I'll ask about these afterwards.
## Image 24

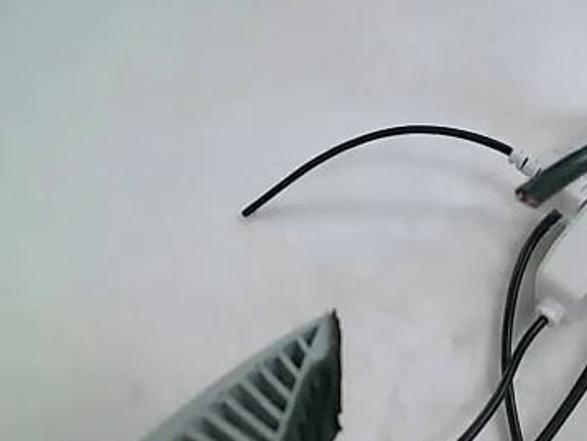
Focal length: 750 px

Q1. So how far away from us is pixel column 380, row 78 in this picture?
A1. Looks like 315 millimeters.

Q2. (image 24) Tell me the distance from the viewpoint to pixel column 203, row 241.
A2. Somewhere near 294 millimeters.

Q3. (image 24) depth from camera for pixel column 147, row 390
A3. Close to 265 millimeters.

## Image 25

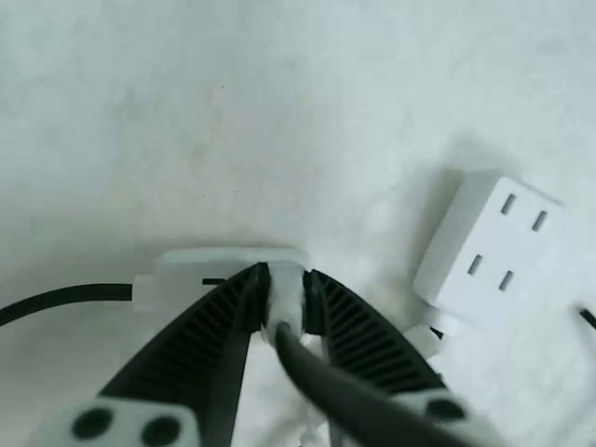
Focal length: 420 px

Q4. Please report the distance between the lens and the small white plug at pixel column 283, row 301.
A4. The small white plug at pixel column 283, row 301 sits about 117 millimeters away.

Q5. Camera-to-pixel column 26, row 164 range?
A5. Close to 144 millimeters.

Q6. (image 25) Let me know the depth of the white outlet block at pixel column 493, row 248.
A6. It's 135 millimeters away.

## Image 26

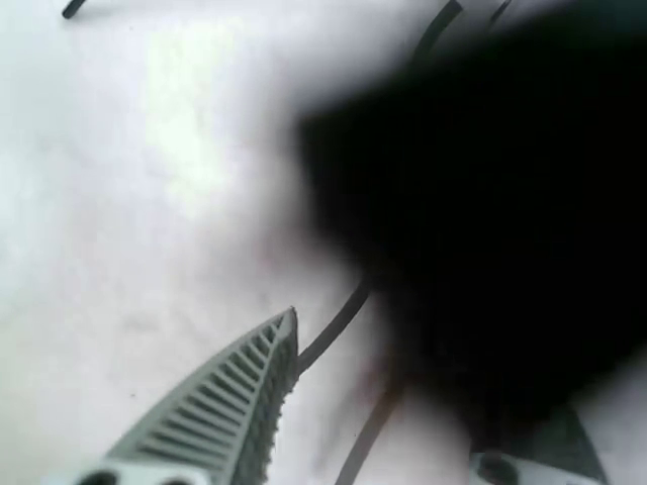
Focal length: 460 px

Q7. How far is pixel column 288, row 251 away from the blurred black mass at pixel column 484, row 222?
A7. 57 millimeters

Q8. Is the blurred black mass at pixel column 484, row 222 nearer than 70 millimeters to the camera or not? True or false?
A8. False.

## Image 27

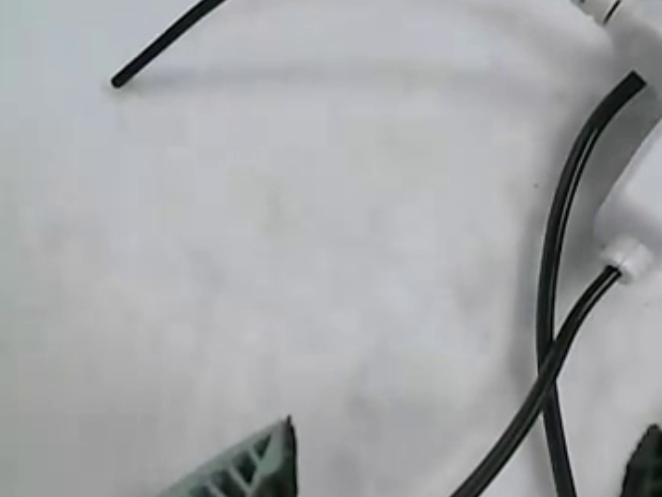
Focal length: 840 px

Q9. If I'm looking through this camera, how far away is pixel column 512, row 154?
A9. Estimated at 180 millimeters.

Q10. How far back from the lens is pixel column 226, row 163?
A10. Depth: 189 millimeters.

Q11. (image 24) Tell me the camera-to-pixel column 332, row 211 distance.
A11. The camera is 288 millimeters from pixel column 332, row 211.

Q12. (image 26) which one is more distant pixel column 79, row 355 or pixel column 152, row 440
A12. Pixel column 79, row 355 is deeper.

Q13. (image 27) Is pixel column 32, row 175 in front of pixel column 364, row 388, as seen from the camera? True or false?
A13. False.

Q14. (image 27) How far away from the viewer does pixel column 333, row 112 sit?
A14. It's roughly 189 millimeters from the lens.

